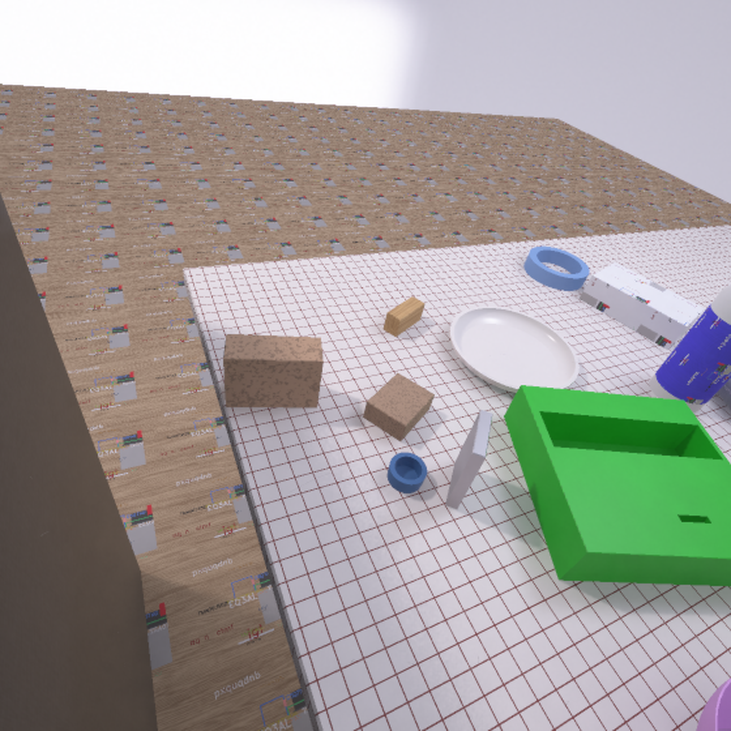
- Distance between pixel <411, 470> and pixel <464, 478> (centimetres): 6
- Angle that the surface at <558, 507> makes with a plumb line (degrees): 0
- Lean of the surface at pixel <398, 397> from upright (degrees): 90
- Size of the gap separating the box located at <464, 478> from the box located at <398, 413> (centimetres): 5
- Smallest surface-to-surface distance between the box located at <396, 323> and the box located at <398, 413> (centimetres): 9
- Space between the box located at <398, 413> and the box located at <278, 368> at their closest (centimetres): 5
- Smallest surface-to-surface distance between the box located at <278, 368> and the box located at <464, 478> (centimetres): 15
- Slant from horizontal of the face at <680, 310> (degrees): 0
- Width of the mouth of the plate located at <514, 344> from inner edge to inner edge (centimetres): 16
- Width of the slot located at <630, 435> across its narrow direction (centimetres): 4
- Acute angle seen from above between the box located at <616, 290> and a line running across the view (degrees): 48
